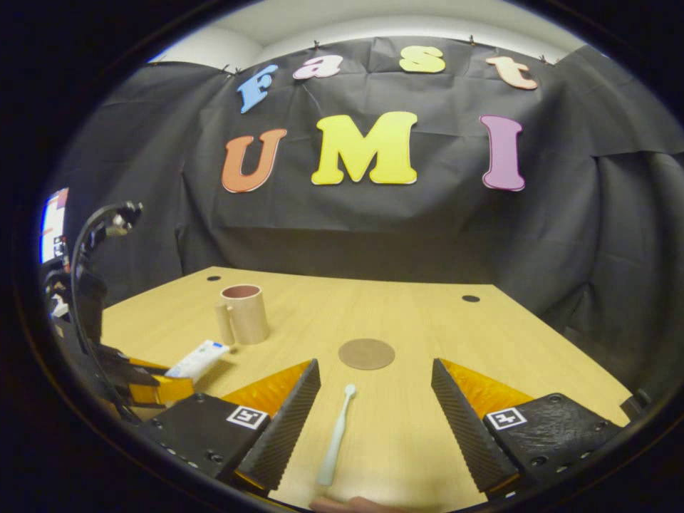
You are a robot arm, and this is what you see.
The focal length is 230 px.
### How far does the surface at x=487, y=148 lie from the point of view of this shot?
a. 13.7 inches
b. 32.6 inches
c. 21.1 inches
c

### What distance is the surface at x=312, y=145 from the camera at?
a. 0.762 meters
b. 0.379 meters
a

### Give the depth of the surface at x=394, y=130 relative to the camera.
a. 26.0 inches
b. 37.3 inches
a

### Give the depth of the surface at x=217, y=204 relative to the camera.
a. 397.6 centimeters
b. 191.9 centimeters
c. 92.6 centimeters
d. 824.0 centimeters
c

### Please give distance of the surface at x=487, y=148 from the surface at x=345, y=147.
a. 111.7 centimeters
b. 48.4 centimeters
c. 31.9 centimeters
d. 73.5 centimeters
b

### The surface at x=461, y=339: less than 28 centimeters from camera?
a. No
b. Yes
a

